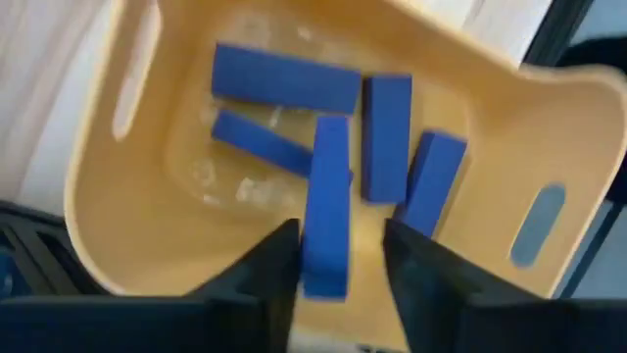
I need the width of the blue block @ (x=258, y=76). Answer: 2.4 centimeters.
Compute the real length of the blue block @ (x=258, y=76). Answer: 7.4 centimeters.
